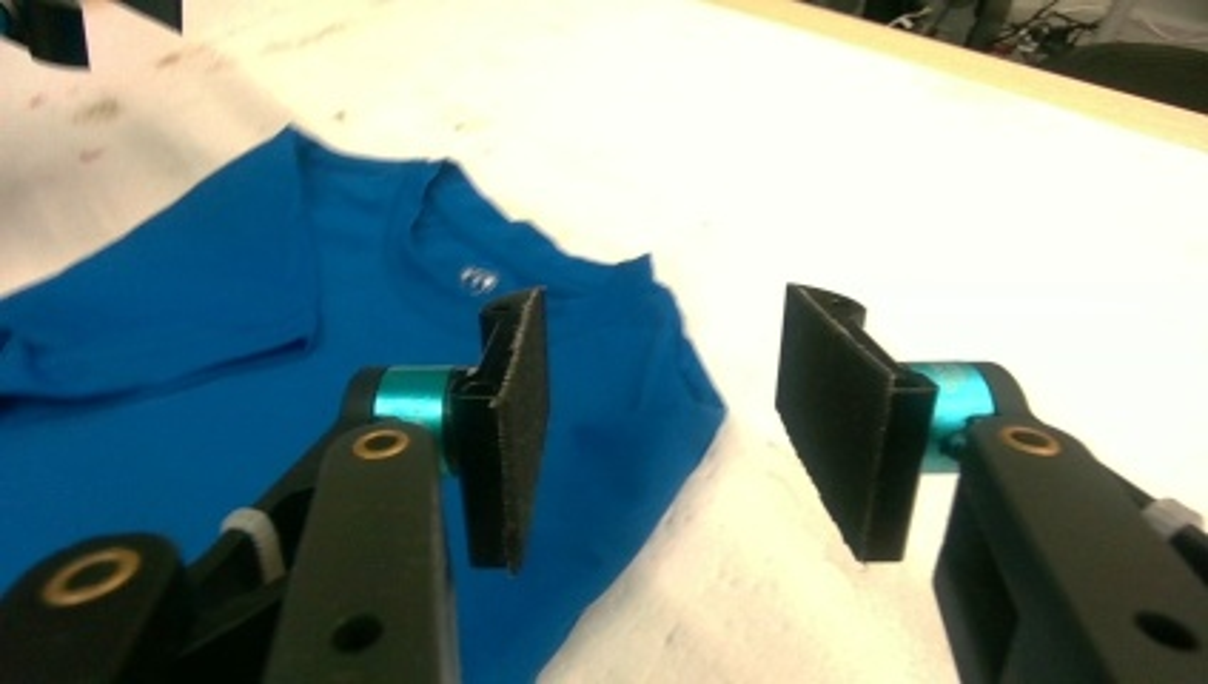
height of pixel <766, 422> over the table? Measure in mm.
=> It's 0 mm up.
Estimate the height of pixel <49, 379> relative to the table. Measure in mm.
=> It's 15 mm up.
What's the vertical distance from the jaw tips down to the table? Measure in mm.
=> The drop is 88 mm.
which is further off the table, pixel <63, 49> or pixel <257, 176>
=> It's pixel <63, 49>.
